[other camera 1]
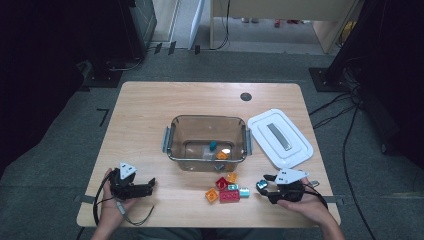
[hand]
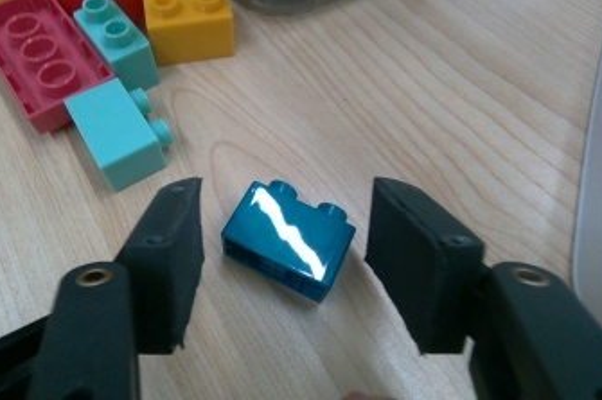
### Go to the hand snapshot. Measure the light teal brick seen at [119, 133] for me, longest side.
About 3.3 cm.

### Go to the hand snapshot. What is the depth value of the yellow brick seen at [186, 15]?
About 14.1 cm.

